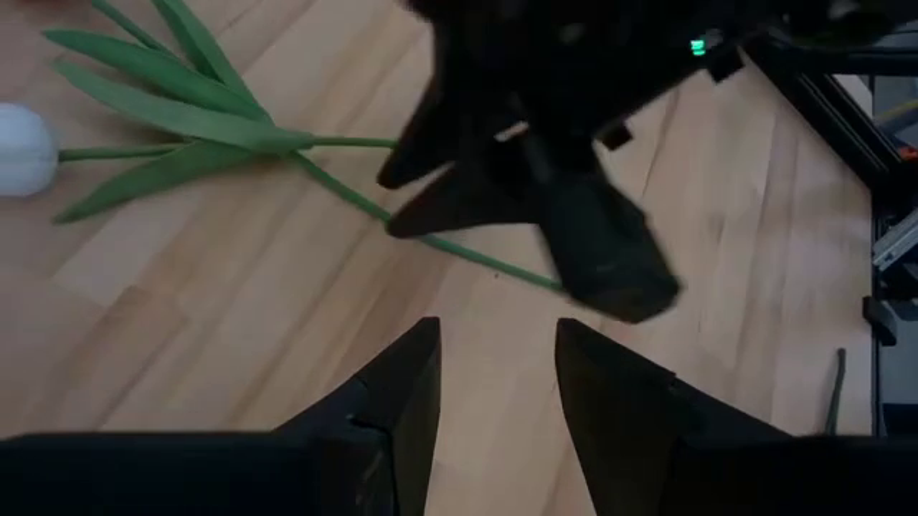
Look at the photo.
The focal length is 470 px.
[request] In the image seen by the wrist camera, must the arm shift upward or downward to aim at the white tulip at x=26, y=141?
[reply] The gripper should go up.
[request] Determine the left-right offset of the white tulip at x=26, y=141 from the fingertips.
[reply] Best guess: 166 mm left.
